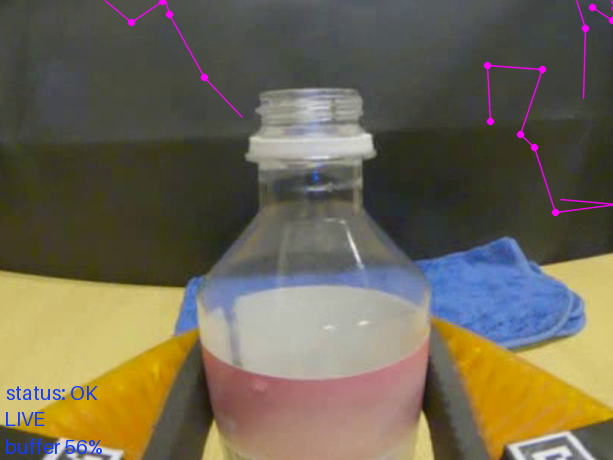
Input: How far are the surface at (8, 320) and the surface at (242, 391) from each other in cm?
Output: 41.9
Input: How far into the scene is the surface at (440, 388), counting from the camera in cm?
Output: 11.8
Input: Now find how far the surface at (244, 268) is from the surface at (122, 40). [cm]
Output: 42.5
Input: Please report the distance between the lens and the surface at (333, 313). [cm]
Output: 11.0
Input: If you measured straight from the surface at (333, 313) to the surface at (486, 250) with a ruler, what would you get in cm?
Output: 45.1
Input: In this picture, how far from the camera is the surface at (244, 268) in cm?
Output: 11.9
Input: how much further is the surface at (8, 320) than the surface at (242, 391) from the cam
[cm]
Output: 30.0
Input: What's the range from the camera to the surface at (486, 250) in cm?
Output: 51.8
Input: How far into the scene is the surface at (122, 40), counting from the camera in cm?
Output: 43.2
